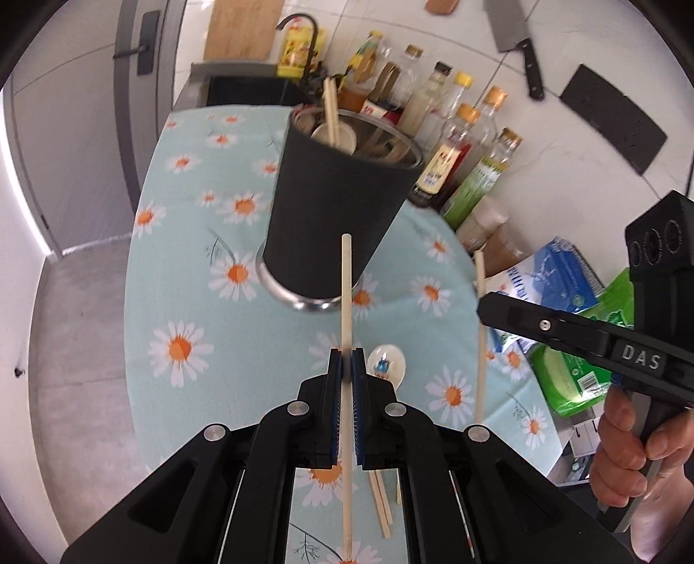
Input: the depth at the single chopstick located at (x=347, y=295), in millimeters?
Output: About 136 millimeters from the camera.
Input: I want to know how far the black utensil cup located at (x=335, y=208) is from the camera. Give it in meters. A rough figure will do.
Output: That's 0.17 meters.
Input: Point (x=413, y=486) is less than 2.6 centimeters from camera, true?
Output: no
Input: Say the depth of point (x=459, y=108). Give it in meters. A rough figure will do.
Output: Estimated at 0.31 meters.
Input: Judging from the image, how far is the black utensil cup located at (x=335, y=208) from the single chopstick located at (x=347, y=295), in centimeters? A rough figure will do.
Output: Around 7 centimeters, point to point.
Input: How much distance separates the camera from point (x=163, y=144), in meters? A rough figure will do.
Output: It's about 0.34 meters away.
